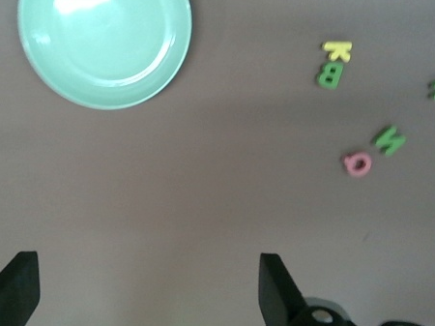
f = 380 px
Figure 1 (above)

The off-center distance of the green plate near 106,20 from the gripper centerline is 7 cm left.
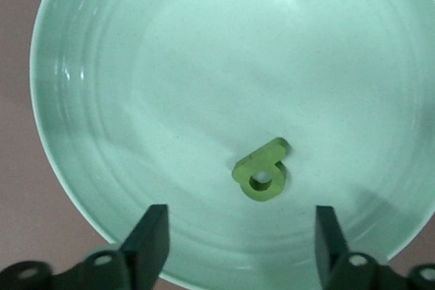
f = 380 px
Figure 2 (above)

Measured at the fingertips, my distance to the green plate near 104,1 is 13 cm.
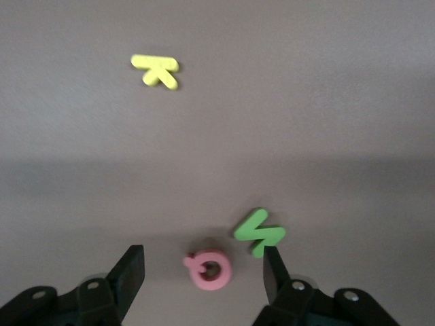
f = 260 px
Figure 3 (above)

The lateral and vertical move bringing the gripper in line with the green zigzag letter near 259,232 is 4 cm right and 1 cm up.
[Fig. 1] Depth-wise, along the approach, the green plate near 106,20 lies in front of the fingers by 30 cm.
